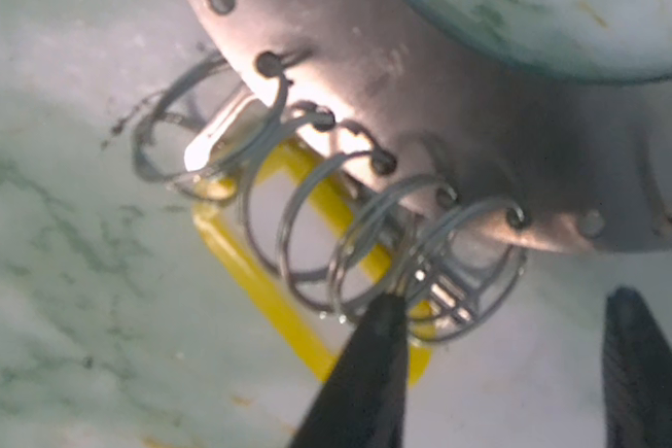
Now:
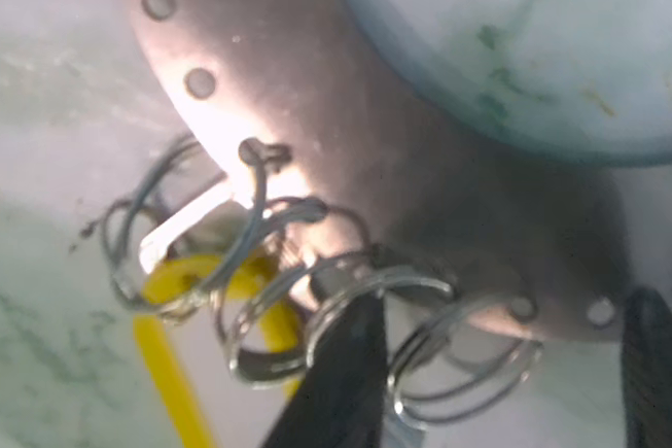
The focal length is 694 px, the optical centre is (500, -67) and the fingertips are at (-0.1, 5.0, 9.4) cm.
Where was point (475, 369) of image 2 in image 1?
[478, 273]
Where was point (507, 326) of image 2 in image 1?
[503, 233]
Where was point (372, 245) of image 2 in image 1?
[379, 148]
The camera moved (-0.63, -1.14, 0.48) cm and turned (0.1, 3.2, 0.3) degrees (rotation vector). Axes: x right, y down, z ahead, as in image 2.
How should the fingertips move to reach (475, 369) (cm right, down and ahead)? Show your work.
Same point in image 1: (478, 273)
Lens distortion: small
With the camera's turn undone = (478, 273) rotated by (-0.1, -3.2, -0.3) degrees = (441, 276)
Parallax in y = 276 − 369 = -93 px
Pixels from centre = 276 − (-67) = 343 px
Depth = (focal length × move down − pixels from centre × move ahead) / parallax = (694 × (-1.14) − 343 × 0.48) / (-93) = (-791.16 − 164.64) / (-93) = -955.8 / (-93) = 10.3 cm
Right of the camera ≈ -0.4 cm
Down from the camera ≈ 6.1 cm
Offset = (right, down, depth) − fingertips = (-0.4, 6.1, 10.3) − (-0.1, 5.0, 9.4) = (-0.3, 1.1, 0.9) cm
Is that point where the fingertips would close? maybe
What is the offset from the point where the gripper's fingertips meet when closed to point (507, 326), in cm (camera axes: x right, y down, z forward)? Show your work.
Same point in image 1: (503, 233)
Lens distortion: small
With the camera's turn undone = (503, 233) rotated by (-0.1, -3.2, -0.3) degrees = (466, 235)
Parallax in y = 235 − 326 = -91 px
Pixels from centre = 235 − (-67) = 302 px
Depth = (focal length × move down − pixels from centre × move ahead) / parallax = (694 × (-1.14) − 302 × 0.48) / (-91) = (-791.16 − 144.96) / (-91) = -936.12 / (-91) = 10.3 cm
Right of the camera ≈ 0.1 cm
Down from the camera ≈ 5.5 cm
Offset = (right, down, depth) − fingertips = (0.1, 5.5, 10.3) − (-0.1, 5.0, 9.4) = (0.2, 0.5, 0.9) cm
Is that point where the fingertips would close? maybe
